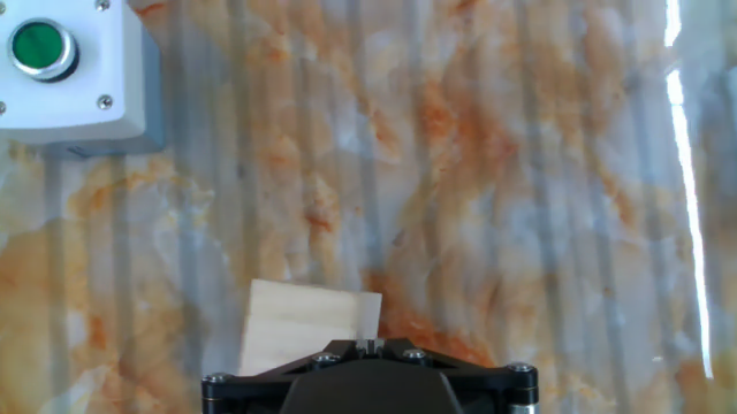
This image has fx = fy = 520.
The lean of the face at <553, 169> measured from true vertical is 90°.
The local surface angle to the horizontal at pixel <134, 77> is 90°.
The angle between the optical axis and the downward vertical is 8°.
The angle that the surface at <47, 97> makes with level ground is 2°.
